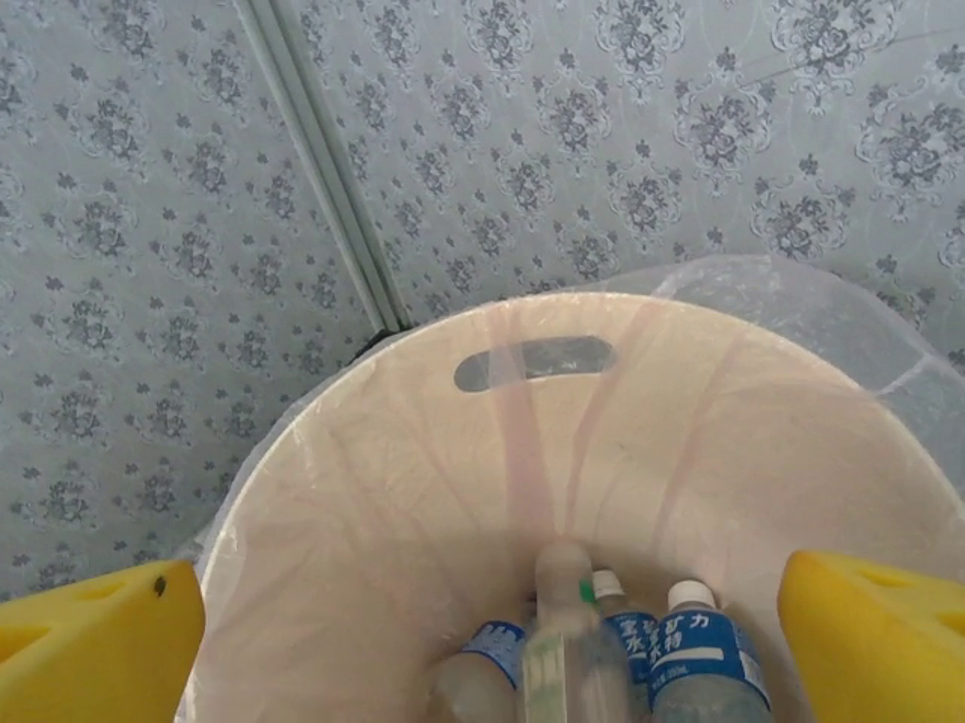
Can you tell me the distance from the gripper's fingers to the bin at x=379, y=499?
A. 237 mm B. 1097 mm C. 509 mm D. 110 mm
A
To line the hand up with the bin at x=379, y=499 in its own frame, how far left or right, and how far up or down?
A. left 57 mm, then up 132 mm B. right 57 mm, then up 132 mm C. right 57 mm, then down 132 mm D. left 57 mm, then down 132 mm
D
